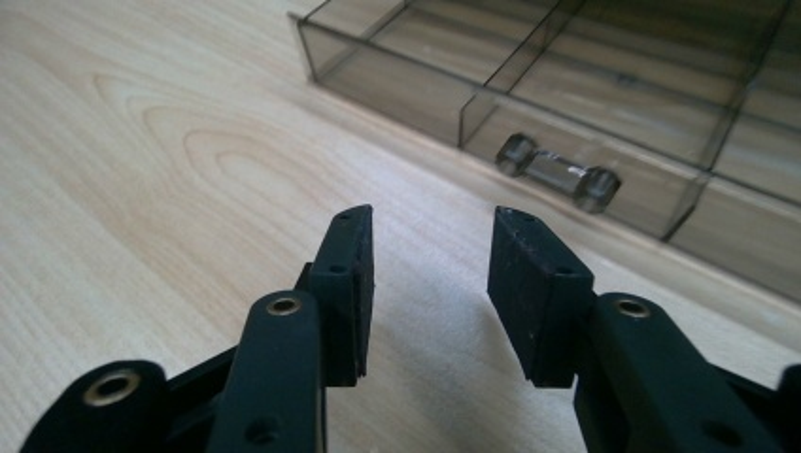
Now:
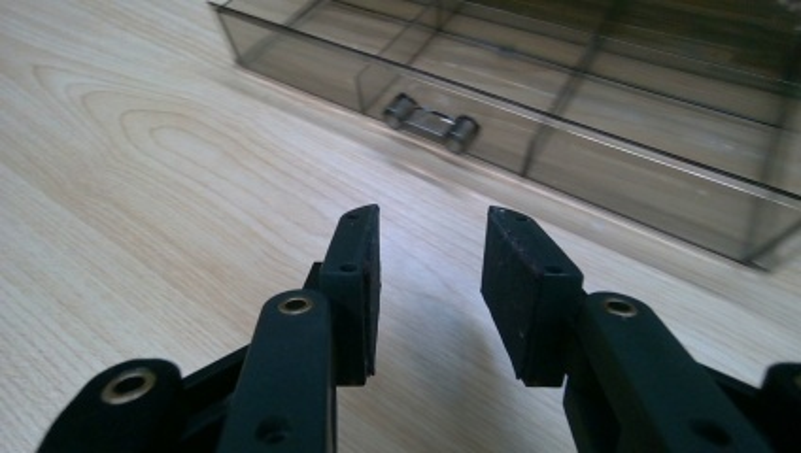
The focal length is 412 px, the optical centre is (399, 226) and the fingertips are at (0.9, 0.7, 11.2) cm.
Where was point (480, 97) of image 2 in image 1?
[621, 144]
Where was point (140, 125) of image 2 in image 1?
[205, 149]
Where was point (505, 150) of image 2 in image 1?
[648, 210]
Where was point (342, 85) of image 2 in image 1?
[436, 114]
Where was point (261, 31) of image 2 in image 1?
[339, 45]
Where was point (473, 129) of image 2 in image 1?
[614, 185]
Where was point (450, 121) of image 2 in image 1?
[580, 171]
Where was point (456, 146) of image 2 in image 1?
[591, 204]
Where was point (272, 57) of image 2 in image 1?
[351, 75]
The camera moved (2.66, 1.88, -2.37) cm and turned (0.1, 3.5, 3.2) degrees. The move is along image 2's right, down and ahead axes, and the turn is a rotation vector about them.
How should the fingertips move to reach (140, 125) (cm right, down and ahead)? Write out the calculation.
Match in image 1: (205, 149)
Lens distortion: small
Corrected for the turn = (205, 149) rotated by (-0.1, -3.5, -3.2) degrees = (169, 159)
Parallax in y = 159 - 125 = 34 px
Pixels from centre = 159 - 226 = -67 px
Depth = (focal length * move down - pixels from centre * move ahead) / parallax = (412 * 1.88 - (-67) * (-2.37)) / 34 = (774.56 - 158.79) / 34 = 615.77 / 34 = 18.1 cm
Right of the camera = (x - centre x) * depth / focal length = (140 - 399) * 18.1 / 412 = -11.4 cm
Down from the camera = (y - centre y) * depth / focal length = (125 - 226) * 18.1 / 412 = -4.4 cm
From the fingertips = (right, down, depth) - fingertips = (-11.4, -4.4, 18.1) - (0.9, 0.7, 11.2) = (-12.3, -5.1, 6.9) cm
Between the fingers? no
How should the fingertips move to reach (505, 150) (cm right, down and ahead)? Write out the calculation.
Match in image 1: (648, 210)
Lens distortion: small
Corrected for the turn = (648, 210) rotated by (-0.1, -3.5, -3.2) degrees = (614, 199)
Parallax in x = 614 - 505 = 109 px
Pixels from centre = 614 - 399 = 215 px
Depth = (focal length * move right - pixels from centre * move ahead) / parallax = (412 * 2.66 - 215 * (-2.37)) / 109 = (1095.92 - (-509.55)) / 109 = 1605.47 / 109 = 14.7 cm
Right of the camera = (x - centre x) * depth / focal length = (505 - 399) * 14.7 / 412 = 3.8 cm
Down from the camera = (y - centre y) * depth / focal length = (150 - 226) * 14.7 / 412 = -2.7 cm
From the fingertips = (right, down, depth) - fingertips = (3.8, -2.7, 14.7) - (0.9, 0.7, 11.2) = (2.9, -3.4, 3.5) cm
Between the fingers? no
